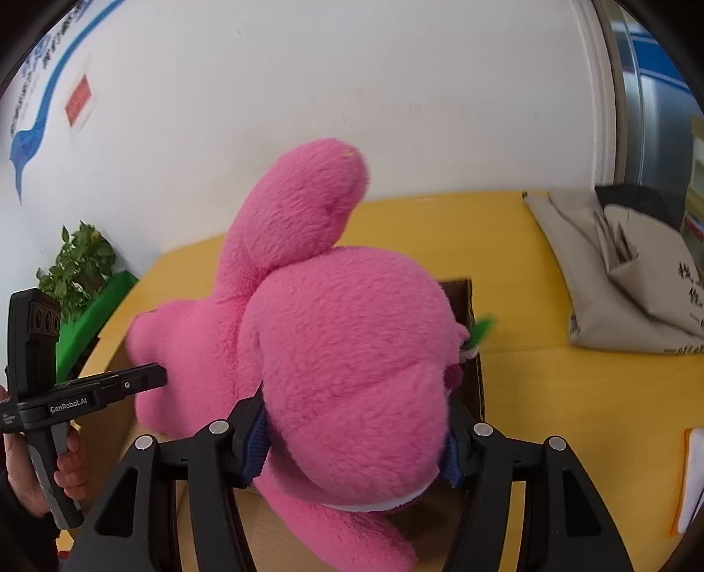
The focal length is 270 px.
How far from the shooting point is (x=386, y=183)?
52.2cm

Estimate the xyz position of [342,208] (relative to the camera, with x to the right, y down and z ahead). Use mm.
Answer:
(-2, -36, 100)

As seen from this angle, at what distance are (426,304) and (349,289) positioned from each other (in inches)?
1.01

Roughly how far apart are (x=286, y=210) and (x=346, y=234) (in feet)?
1.290

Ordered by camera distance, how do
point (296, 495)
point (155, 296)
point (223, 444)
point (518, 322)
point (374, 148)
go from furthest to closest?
point (155, 296)
point (374, 148)
point (518, 322)
point (296, 495)
point (223, 444)

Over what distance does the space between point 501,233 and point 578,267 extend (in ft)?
0.499

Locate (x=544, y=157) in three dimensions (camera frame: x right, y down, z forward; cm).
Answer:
(40.2, -29.9, 38.7)

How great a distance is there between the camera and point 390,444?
0.068 m

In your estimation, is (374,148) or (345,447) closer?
(345,447)

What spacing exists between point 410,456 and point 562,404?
0.209 meters

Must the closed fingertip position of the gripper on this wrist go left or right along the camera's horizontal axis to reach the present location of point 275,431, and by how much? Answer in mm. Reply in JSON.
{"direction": "left", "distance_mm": 27}

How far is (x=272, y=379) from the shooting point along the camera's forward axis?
0.088 meters

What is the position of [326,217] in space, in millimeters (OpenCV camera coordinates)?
(-8, -32, 98)

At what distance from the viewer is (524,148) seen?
0.390 metres

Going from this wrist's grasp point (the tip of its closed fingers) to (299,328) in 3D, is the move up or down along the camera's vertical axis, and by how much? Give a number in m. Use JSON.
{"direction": "up", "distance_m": 0.028}

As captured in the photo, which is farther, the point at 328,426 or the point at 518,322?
the point at 518,322

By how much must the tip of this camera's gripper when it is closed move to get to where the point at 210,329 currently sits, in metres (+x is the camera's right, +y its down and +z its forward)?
(-0.074, -0.023, 0.001)

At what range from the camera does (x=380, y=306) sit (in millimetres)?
84

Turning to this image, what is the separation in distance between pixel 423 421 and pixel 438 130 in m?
0.521

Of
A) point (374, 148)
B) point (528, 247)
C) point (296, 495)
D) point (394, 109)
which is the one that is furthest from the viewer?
point (374, 148)

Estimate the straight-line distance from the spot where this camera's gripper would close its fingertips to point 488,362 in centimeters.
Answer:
16.8

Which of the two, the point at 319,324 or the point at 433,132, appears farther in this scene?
the point at 433,132

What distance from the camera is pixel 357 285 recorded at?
0.291ft

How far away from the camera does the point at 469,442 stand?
0.069 meters

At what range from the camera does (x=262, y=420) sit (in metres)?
0.085

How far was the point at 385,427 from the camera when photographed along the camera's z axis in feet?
0.230

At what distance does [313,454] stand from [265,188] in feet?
0.331
